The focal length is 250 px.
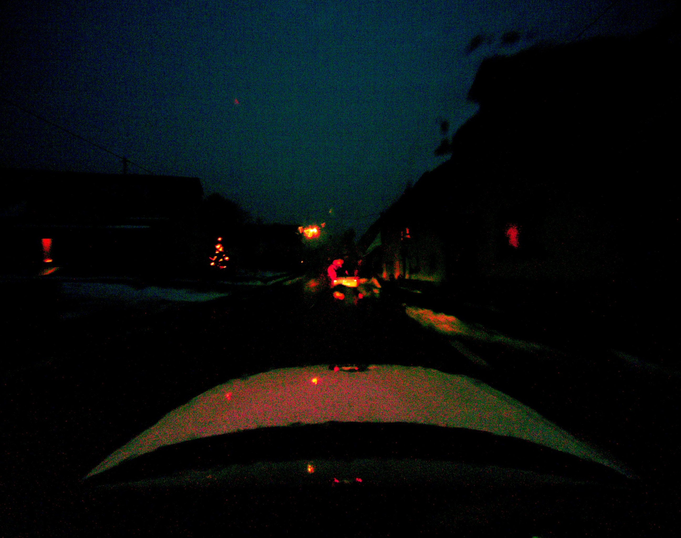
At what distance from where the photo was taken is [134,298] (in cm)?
1122

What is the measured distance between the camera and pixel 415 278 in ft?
61.2

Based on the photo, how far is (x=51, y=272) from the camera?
18.5 m

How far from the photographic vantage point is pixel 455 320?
6.24m

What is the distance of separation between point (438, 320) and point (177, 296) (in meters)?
12.3

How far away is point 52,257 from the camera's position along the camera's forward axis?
1928 cm

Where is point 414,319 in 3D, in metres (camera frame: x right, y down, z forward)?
(1.99, 1.45, 7.27)

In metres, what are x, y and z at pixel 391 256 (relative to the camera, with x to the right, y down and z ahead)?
(4.62, -1.06, 25.31)

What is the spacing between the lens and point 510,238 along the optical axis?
35.6ft

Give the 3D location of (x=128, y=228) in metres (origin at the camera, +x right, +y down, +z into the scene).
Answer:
(-15.77, -2.83, 18.53)

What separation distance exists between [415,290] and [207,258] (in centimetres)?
2524

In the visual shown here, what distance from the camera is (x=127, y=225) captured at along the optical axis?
799 inches

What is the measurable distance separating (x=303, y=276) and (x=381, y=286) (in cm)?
1759

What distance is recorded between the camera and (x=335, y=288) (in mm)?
15672

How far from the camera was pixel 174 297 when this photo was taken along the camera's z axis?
12338 millimetres

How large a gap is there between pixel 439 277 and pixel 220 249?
21071 millimetres
